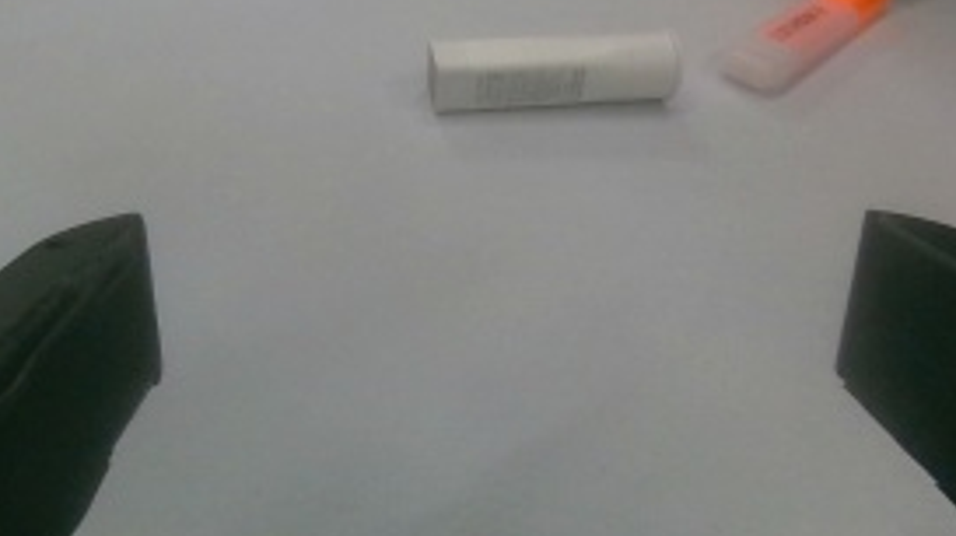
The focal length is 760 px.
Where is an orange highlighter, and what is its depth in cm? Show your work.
Location: (817, 26)
Edges: (791, 9), (825, 58)
Size in the image = √((825 − 791)² + (58 − 9)²) = 60 px
Physical size ≈ 2.4 cm
Distance = focal length × physical size / size in the image = 760 × 2.4 / 60 = 30.4 cm
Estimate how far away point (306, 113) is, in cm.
26.5
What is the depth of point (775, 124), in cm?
27.6
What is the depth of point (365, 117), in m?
0.265
